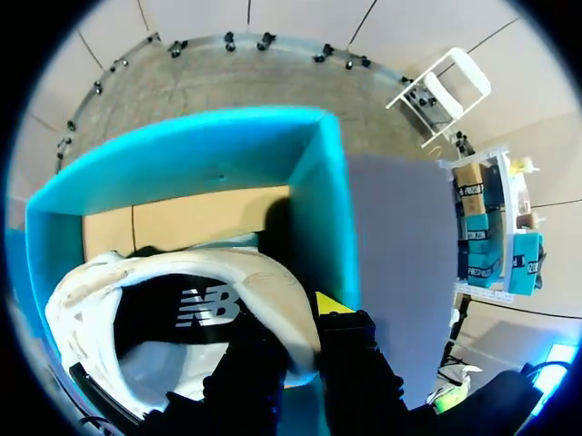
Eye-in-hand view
1. What's the distance to the shoebox wall at [314, 209] from the camera position? No need to be exact.
5 inches
2. Is the separation between the surface at [371, 76] and the camera under 100 inches?
yes
3. Need the closer of the surface at [255, 62] and the surface at [387, 282] to the camera.
the surface at [387, 282]
